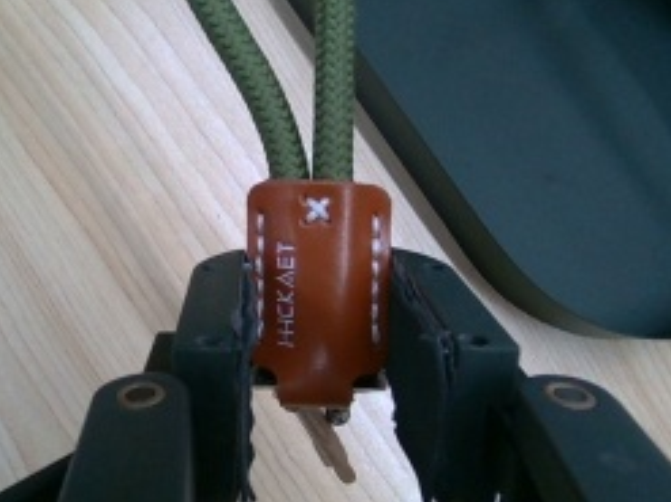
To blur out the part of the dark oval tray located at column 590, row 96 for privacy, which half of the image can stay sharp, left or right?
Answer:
left
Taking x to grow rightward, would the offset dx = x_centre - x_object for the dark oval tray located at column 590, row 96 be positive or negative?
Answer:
negative
